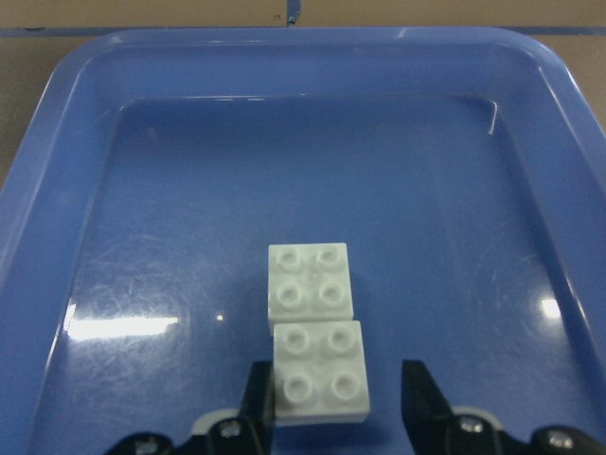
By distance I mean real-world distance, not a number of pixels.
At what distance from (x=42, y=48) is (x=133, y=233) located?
16.9 centimetres

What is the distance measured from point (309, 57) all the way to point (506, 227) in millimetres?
137

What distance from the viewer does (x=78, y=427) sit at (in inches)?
6.29

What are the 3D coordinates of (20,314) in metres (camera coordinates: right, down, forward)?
(-0.108, 0.033, 0.166)

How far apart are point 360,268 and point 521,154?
0.367ft

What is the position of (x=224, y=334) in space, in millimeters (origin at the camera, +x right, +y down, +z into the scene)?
(-33, 44, 180)

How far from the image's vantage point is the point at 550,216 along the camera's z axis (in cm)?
20.9

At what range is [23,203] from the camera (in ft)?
0.590

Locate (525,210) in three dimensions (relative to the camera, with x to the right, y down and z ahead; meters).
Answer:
(0.108, -0.008, 0.215)

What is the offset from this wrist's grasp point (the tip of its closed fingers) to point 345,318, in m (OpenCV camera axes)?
(0.003, -0.024, 0.004)

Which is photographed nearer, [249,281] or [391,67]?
[249,281]

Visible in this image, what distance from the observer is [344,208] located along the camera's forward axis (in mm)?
215

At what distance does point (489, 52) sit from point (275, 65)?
0.119 metres

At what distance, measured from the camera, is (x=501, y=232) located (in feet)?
0.683

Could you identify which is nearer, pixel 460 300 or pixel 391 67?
pixel 460 300

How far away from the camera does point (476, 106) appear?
10.07 inches

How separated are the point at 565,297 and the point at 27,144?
24.6 cm

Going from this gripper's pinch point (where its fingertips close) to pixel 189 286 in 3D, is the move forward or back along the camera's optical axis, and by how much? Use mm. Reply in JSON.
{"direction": "forward", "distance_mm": 31}

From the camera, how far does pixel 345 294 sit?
167 mm

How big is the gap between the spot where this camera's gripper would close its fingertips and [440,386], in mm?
42

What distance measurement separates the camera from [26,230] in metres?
0.176

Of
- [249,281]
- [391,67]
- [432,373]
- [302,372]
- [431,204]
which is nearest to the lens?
[302,372]

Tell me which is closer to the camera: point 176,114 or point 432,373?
point 432,373

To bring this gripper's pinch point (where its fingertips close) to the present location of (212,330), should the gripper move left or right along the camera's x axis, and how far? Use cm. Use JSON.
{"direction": "left", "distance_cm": 5.0}

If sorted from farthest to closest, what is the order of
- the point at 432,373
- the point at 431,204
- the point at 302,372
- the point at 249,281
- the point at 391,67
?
the point at 391,67 → the point at 431,204 → the point at 249,281 → the point at 432,373 → the point at 302,372

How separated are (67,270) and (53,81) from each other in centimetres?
9.9

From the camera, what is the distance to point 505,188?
22.3 cm
